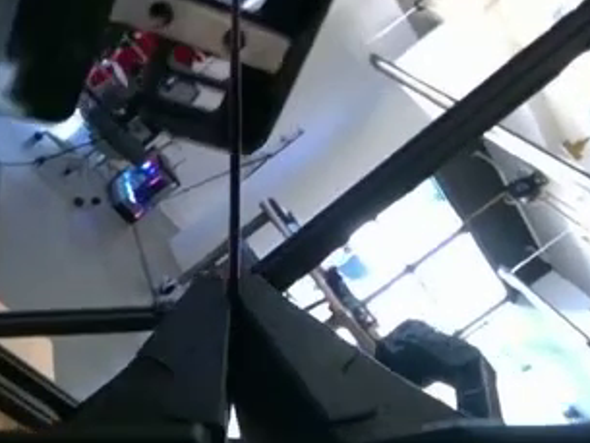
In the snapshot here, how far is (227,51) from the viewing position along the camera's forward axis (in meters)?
0.155

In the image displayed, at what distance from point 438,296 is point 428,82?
1574 mm

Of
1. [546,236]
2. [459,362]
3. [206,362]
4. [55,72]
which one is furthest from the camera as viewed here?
[546,236]

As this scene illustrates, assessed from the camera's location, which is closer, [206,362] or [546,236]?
[206,362]

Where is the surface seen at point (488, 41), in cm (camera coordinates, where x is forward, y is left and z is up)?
(417.1, -118.7, 113.5)

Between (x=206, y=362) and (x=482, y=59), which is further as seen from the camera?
(x=482, y=59)

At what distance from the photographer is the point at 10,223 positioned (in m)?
2.848

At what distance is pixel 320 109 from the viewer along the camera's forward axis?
458.7 cm

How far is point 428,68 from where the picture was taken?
4666 millimetres

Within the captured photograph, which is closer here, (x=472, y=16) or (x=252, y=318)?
(x=252, y=318)

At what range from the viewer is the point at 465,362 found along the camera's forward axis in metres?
0.734

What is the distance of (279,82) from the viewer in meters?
0.172

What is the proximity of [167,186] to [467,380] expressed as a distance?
344.4cm

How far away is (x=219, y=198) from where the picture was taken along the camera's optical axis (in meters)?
4.143

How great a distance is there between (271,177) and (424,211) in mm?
1169

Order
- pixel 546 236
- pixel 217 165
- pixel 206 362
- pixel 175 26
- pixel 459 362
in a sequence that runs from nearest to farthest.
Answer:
1. pixel 206 362
2. pixel 175 26
3. pixel 459 362
4. pixel 217 165
5. pixel 546 236

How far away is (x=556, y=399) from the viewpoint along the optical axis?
4887mm

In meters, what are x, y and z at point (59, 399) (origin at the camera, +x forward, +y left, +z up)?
(0.692, 0.271, -0.206)

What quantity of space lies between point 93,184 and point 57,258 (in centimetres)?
92.1

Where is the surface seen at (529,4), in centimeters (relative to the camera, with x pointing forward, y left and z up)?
(341.6, -117.1, 111.1)

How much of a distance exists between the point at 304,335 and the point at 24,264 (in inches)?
113.89

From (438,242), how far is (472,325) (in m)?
0.689

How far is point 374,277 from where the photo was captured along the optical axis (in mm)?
4826
